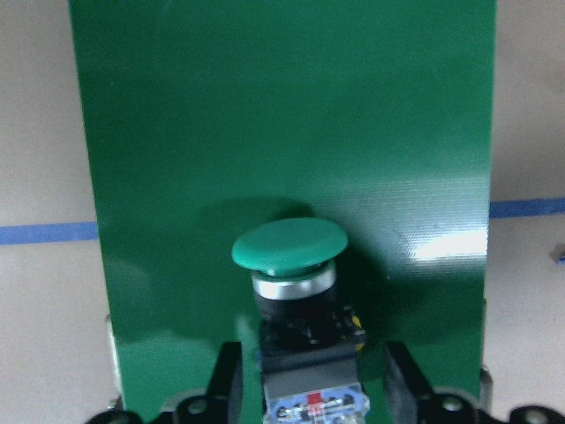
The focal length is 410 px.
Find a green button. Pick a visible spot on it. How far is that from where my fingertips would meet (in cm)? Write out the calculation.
Where the fingertips would meet: pixel (316, 360), depth ~ 16.0 cm
Green button: pixel (285, 247), depth ~ 14.0 cm
Ahead = object depth - fingertip depth = 14.0 - 16.0 = -2.0 cm
Right of the fingertips ~ -1.2 cm
Down from the fingertips ~ -4.6 cm
Distance = sqrt(ahead**2 + right**2 + down**2) = sqrt((-2.0)**2 + (-1.2)**2 + (-4.6)**2) = 5.2 cm
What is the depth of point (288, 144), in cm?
15.1
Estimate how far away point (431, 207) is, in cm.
15.9
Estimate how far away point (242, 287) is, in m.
0.160
